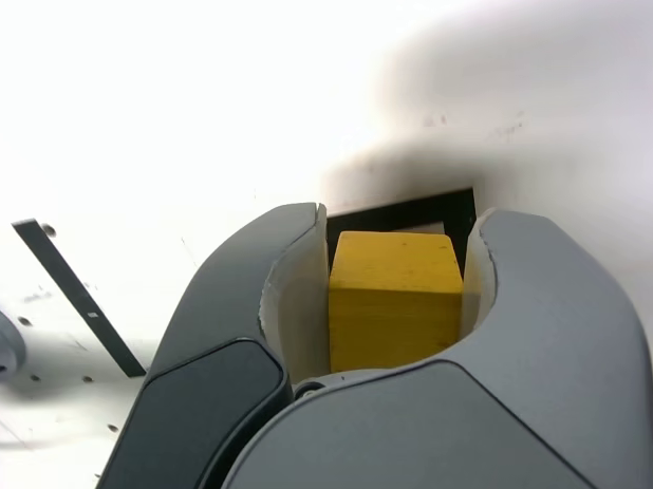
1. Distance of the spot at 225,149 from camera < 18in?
yep
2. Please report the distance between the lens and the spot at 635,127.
about 7.7in
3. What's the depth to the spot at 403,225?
about 9.4in
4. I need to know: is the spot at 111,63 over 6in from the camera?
yep
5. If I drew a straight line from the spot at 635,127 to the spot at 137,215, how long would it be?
about 10.8in
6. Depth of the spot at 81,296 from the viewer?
about 11.7in
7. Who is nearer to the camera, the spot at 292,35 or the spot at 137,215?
the spot at 292,35
